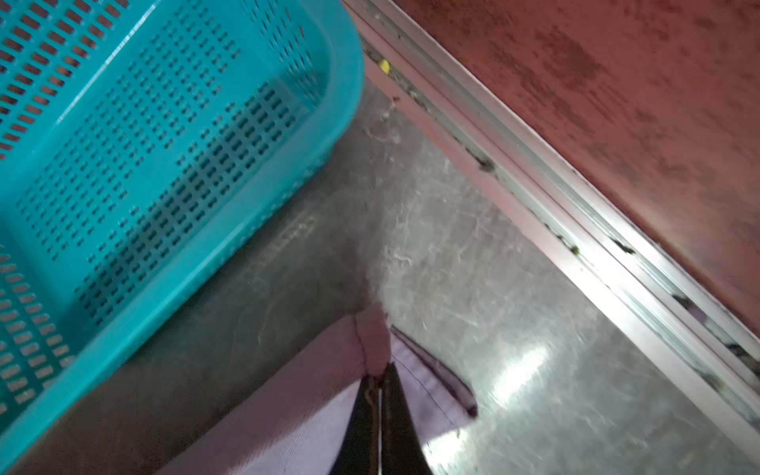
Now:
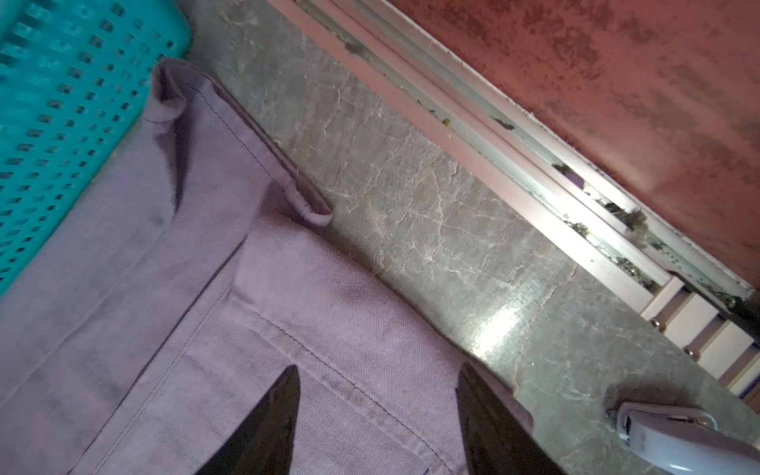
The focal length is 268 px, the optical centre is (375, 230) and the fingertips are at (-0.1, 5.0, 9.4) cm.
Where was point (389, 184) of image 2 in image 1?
[522, 319]
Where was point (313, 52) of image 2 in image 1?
[455, 178]
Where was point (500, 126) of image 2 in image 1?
[620, 251]
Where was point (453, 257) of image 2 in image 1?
[585, 404]
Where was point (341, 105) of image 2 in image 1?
[478, 234]
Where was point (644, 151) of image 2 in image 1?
out of view
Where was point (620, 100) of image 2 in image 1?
out of view
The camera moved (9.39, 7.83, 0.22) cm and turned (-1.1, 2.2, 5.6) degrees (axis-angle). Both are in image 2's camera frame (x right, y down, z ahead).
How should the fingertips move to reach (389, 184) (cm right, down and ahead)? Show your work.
Same point in image 1: (522, 319)
Lens distortion: small
Corrected for the turn = (522, 319) rotated by (1.1, -2.2, -5.6) degrees = (516, 298)
Disparity in x = 516 - 389 = 127 px
Pixels from centre = 516 - 375 = 141 px
Depth = (focal length * move right - pixels from centre * move ahead) / disparity = (268 * 9.39 - 141 * 0.22) / 127 = (2516.52 - 31.02) / 127 = 2485.5 / 127 = 19.6 cm
Right of the camera: about 1.0 cm
Down from the camera: about -3.2 cm
From the fingertips = (right, down, depth) - fingertips = (1.0, -3.2, 19.6) - (-0.1, 5.0, 9.4) = (1.1, -8.2, 10.2) cm
Between the fingers? no
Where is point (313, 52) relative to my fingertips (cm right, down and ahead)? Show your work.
Same point in image 1: (455, 178)
Lens distortion: small
Corrected for the turn = (455, 178) rotated by (1.1, -2.2, -5.6) degrees = (439, 166)
Disparity in x = 439 - 313 = 126 px
Pixels from centre = 439 - 375 = 64 px
Depth = (focal length * move right - pixels from centre * move ahead) / disparity = (268 * 9.39 - 64 * 0.22) / 126 = (2516.52 - 14.08) / 126 = 2502.44 / 126 = 19.9 cm
Right of the camera: about -4.6 cm
Down from the camera: about -12.4 cm
From the fingertips = (right, down, depth) - fingertips = (-4.6, -12.4, 19.9) - (-0.1, 5.0, 9.4) = (-4.5, -17.4, 10.5) cm
Between the fingers? no
